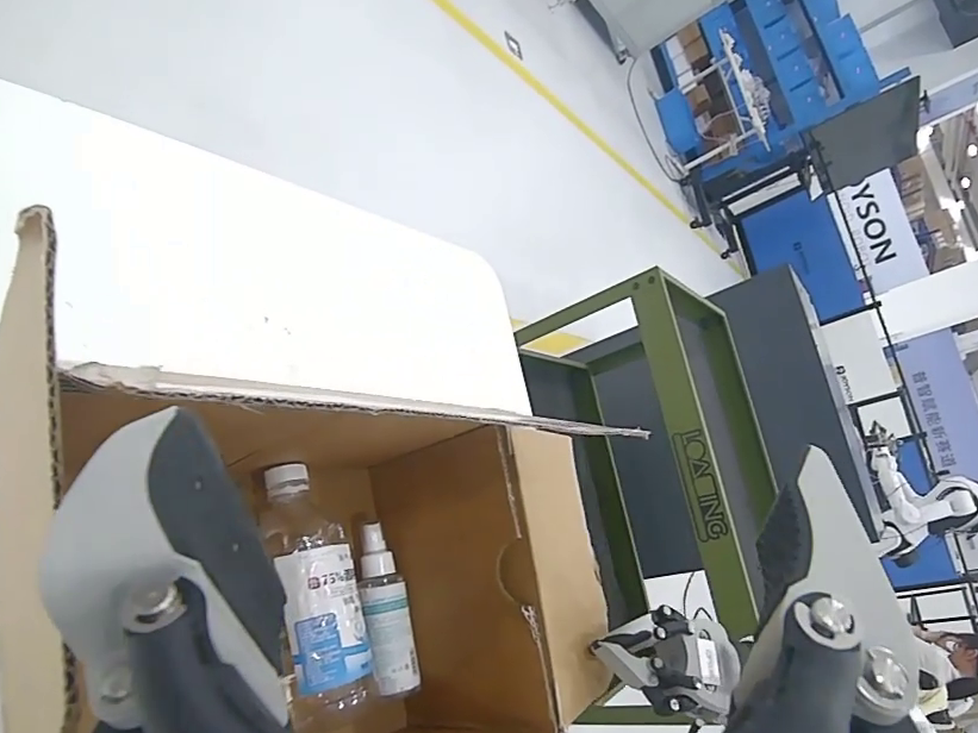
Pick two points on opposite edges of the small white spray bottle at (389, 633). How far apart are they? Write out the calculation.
Real size: about 13.7 cm
Edges: (372, 522), (399, 695)
Size in the image = sqrt((399 - 372)^2 + (695 - 522)^2) = 175 px
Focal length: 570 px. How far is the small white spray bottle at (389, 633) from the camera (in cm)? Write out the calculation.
Depth = focal length * real size / size in the image = 570 * 13.7 / 175 = 44.6 cm
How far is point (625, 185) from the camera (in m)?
3.54
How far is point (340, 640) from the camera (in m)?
0.38
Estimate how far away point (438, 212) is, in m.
1.85
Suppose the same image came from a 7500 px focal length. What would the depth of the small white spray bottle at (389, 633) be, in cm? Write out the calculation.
Depth = focal length * real size / size in the image = 7500 * 13.7 / 175 = 587.1 cm
